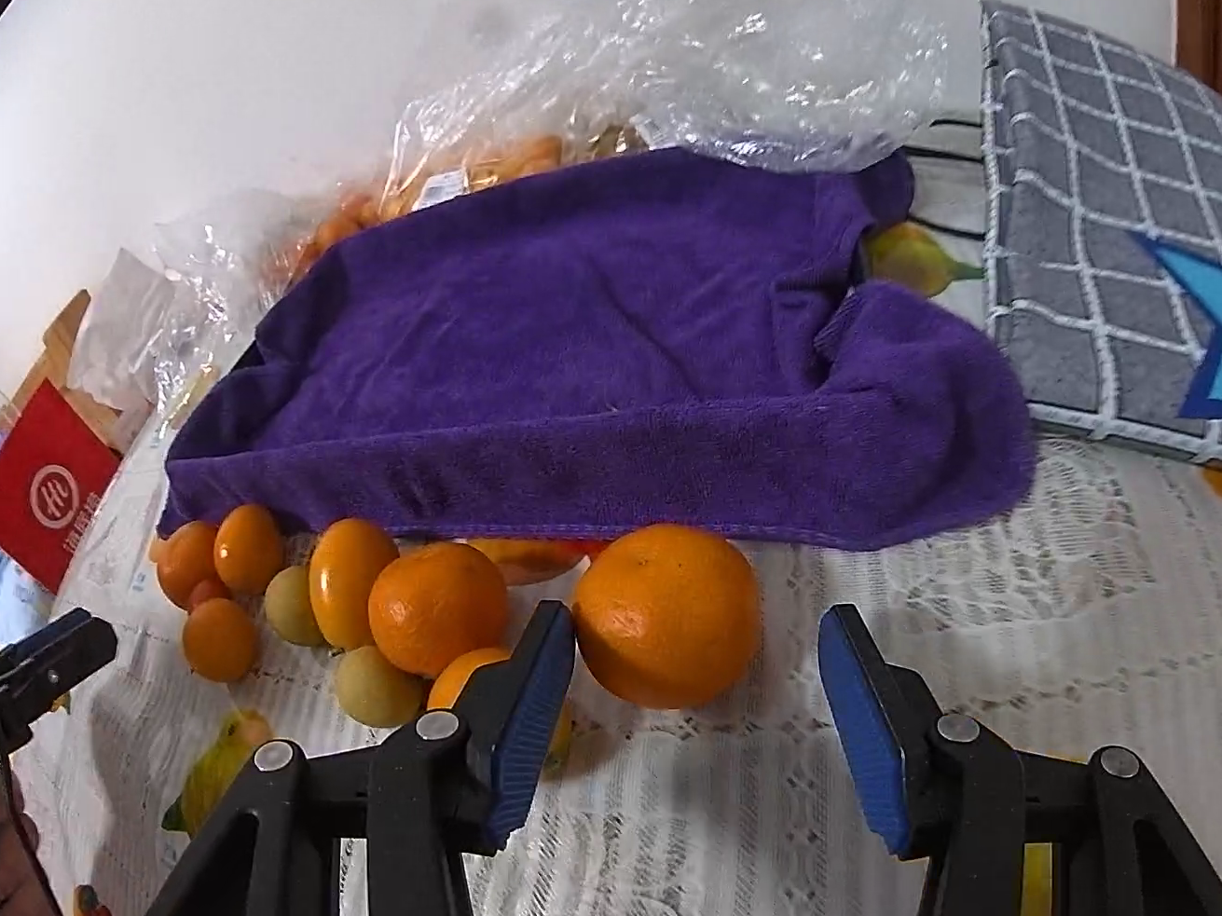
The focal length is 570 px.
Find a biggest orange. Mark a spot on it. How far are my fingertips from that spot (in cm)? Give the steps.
Where the fingertips would meet: pixel (698, 627), depth: about 12.9 cm
Biggest orange: pixel (670, 614), depth: about 11.1 cm
Ahead = object depth - fingertip depth = 11.1 - 12.9 = -1.8 cm
Right of the fingertips: about -0.6 cm
Down from the fingertips: about -0.8 cm
Total distance = sqrt(ahead^2 + right^2 + down^2) = sqrt((-1.8)^2 + (-0.6)^2 + (-0.8)^2) = 2.1 cm
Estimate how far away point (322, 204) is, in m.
0.376
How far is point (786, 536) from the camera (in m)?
0.153
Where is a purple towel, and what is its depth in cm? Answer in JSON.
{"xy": [591, 376], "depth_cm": 21.0}
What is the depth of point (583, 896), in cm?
10.3
